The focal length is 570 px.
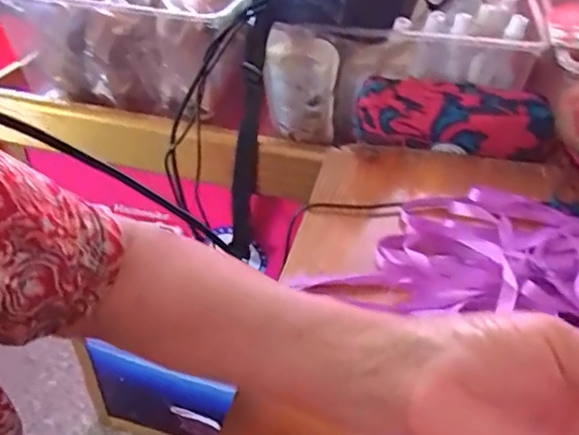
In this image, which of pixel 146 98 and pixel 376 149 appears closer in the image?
pixel 376 149

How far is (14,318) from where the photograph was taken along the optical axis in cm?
28.1

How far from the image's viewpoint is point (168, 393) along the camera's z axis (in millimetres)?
1019

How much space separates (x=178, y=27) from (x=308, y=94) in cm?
15.5

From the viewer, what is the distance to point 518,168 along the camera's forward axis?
551 mm

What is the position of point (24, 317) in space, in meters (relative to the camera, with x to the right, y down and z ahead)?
(-0.131, 0.049, 0.284)

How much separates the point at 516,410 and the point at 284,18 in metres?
0.477

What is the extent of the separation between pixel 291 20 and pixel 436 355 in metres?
0.442

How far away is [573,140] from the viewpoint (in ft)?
1.874

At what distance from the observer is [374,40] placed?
1.908 ft

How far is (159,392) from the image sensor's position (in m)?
1.025

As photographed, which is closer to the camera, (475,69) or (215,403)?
(475,69)

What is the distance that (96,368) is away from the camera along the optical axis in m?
1.047

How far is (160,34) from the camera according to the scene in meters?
0.630

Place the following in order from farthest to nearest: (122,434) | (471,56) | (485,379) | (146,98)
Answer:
(122,434), (146,98), (471,56), (485,379)

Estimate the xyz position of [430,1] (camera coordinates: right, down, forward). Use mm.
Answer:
(164, -252, 678)

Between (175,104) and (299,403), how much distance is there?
20.04 inches

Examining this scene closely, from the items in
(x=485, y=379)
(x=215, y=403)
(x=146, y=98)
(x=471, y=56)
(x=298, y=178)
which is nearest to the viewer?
(x=485, y=379)

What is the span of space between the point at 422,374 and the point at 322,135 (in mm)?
443

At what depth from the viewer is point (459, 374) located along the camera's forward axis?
0.241 m

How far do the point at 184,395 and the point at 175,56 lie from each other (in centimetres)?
61.0

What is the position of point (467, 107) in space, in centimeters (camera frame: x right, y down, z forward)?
(16.5, -10.2, 53.5)

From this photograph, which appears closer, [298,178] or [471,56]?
[471,56]
